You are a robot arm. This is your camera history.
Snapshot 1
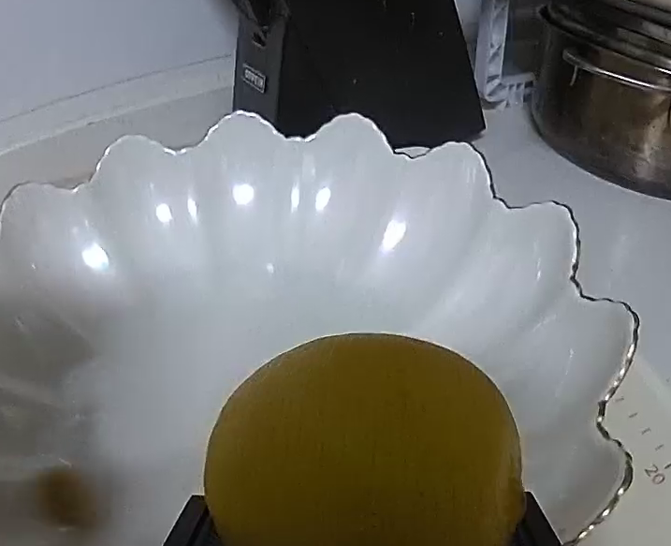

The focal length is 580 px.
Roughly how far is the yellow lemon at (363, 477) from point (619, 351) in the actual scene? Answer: Approximately 12.0 centimeters
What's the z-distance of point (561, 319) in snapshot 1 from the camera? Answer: Approximately 20.1 centimeters
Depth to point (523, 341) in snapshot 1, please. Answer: Approximately 21.6 centimeters
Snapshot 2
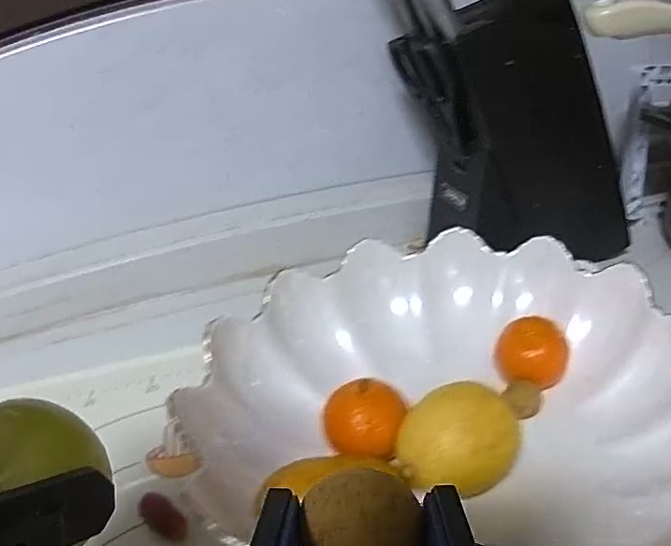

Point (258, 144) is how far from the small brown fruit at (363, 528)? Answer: Approximately 42.1 centimeters
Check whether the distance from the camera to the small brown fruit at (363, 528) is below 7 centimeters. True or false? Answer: False
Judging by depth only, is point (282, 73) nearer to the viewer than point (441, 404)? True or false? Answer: False
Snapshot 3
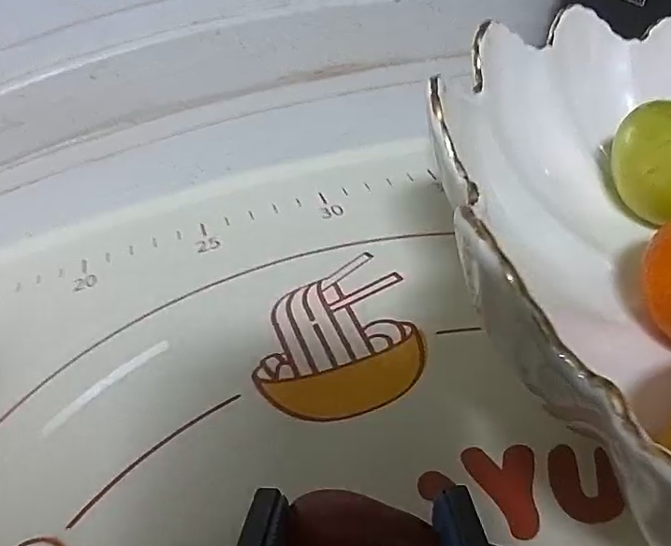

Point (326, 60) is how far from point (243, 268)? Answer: Approximately 17.7 centimeters
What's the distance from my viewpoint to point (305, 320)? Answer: Approximately 18.4 centimeters
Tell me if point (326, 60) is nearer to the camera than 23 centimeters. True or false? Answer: False
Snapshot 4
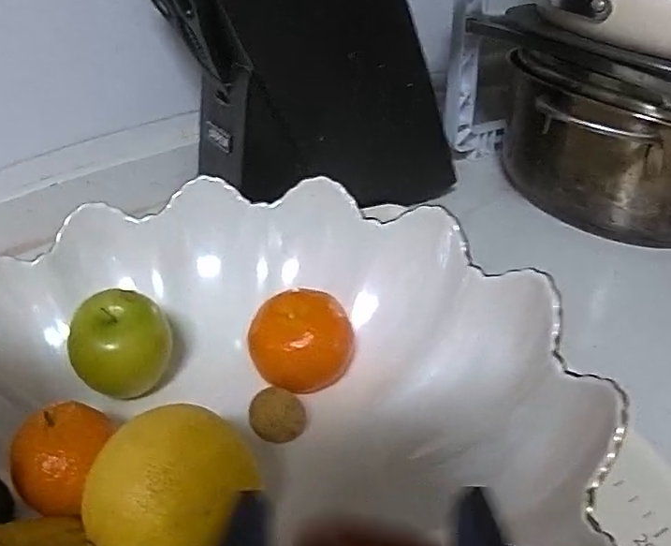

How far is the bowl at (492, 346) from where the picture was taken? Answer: Approximately 22.2 centimeters
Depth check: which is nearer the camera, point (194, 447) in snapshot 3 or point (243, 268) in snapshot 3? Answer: Point (194, 447) in snapshot 3
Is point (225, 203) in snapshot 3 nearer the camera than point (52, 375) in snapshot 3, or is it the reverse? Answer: Point (52, 375) in snapshot 3
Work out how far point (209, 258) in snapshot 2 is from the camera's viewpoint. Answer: Approximately 50.4 centimeters
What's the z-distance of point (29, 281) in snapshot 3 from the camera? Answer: Approximately 20.8 centimeters
